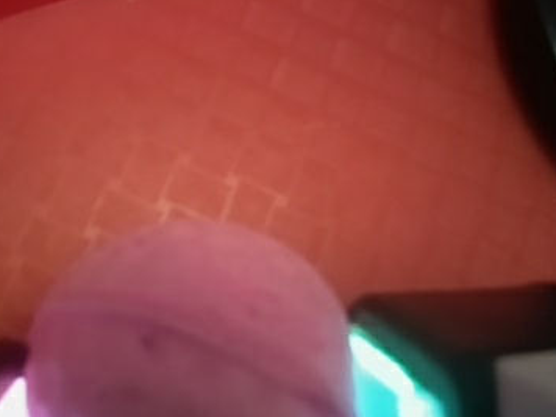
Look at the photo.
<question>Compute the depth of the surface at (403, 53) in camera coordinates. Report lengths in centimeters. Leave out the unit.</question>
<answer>9.5</answer>
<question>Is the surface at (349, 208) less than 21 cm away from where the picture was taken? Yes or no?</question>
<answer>Yes.</answer>
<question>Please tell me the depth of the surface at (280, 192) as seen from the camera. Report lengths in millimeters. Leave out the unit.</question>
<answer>83</answer>
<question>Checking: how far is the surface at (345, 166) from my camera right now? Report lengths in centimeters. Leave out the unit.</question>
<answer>8.7</answer>
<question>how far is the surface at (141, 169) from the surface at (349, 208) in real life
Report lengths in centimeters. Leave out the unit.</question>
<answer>3.4</answer>
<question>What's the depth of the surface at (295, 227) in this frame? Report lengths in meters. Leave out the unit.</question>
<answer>0.083</answer>
